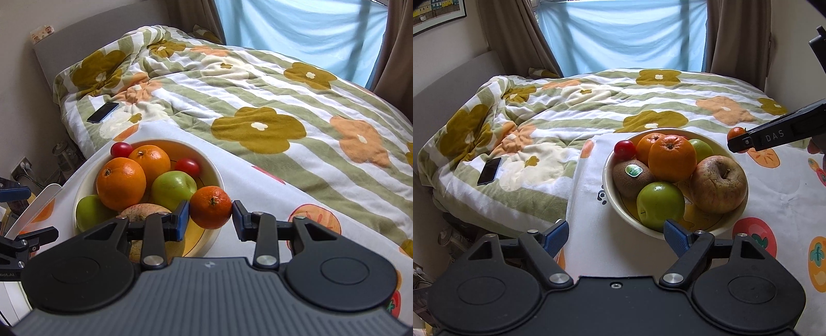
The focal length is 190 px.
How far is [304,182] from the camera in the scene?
459 mm

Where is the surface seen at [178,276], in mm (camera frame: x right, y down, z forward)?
(-9, 35, 49)

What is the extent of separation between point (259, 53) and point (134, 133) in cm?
98.1

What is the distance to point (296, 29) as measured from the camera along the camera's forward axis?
3.365ft

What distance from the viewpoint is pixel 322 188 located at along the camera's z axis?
44.9 centimetres

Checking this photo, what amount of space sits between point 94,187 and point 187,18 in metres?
1.655

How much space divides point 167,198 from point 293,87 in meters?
0.813

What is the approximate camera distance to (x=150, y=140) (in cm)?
27.6

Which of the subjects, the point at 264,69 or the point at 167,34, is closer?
the point at 264,69

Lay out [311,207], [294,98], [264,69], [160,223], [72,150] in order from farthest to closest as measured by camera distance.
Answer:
[72,150] → [264,69] → [294,98] → [311,207] → [160,223]

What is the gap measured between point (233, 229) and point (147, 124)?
0.254m

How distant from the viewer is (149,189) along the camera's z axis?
0.224m

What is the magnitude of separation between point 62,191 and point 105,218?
143mm

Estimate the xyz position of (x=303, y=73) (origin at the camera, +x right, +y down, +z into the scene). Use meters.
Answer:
(0.502, -0.452, 0.856)

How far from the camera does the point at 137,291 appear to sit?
0.041 meters

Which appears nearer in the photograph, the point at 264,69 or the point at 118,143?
the point at 118,143

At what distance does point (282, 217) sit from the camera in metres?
0.226

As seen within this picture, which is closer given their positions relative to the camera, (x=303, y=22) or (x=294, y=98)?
(x=294, y=98)

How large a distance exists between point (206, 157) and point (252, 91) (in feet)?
2.086

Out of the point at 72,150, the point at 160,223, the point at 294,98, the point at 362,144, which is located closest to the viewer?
the point at 160,223

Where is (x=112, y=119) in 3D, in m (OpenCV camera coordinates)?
(-0.377, -0.153, 0.682)

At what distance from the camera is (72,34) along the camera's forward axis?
0.737 metres

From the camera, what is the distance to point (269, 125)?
601 mm
